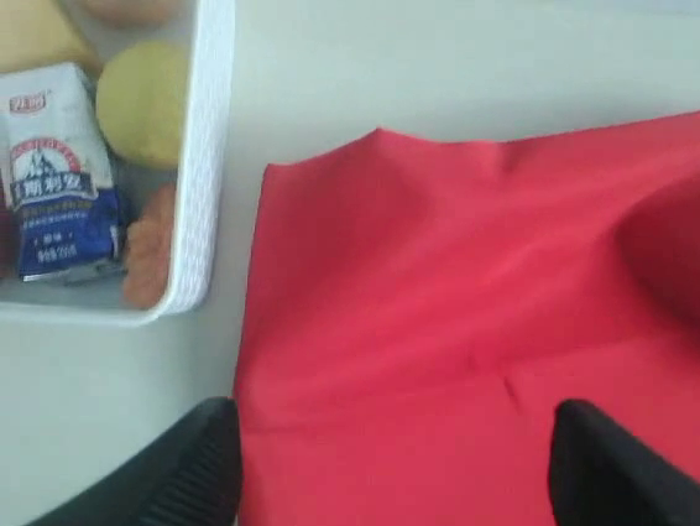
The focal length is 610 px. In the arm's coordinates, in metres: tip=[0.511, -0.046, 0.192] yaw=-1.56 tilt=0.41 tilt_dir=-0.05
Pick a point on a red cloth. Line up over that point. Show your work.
Red cloth: at (518, 345)
Going straight down, the gripper lands at: (379, 361)
Gap right in the image ≈ 0.073 m
Gap up in the image ≈ 0.008 m
Image right, in the arm's axes = (cos(yaw), sin(yaw)) = (cos(-1.56), sin(-1.56)) = (0.011, -1.000)
Image up, in the arm's axes = (-sin(yaw), cos(yaw)) = (1.000, 0.011)
Move = gap right × image right + gap up × image up = 0.073 × (0.011, -1.000) + 0.008 × (1.000, 0.011) = (0.009, -0.073) m
Target = tip + move = (0.511, -0.046) + (0.009, -0.073) = (0.520, -0.119) m
Length of the move = √(0.009² + (-0.073)²) = 0.074 m
Lined up before the move (within 0.02 m)? 0.074 ≥ 0.02, so no
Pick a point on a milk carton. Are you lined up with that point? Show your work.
Milk carton: at (57, 173)
Going straight down, the gripper lands at: (379, 361)
Gap right in the image ≈ -0.150 m
Gap up in the image ≈ 0.086 m
Image right, in the arm's axes = (cos(yaw), sin(yaw)) = (cos(-1.56), sin(-1.56)) = (0.011, -1.000)
Image up, in the arm's axes = (-sin(yaw), cos(yaw)) = (1.000, 0.011)
Move = gap right × image right + gap up × image up = -0.150 × (0.011, -1.000) + 0.086 × (1.000, 0.011) = (0.084, 0.151) m
Target = tip + move = (0.511, -0.046) + (0.084, 0.151) = (0.595, 0.105) m
Length of the move = √(0.084² + 0.151²) = 0.173 m
Lined up (within 0.02 m)? 0.173 ≥ 0.02, so no
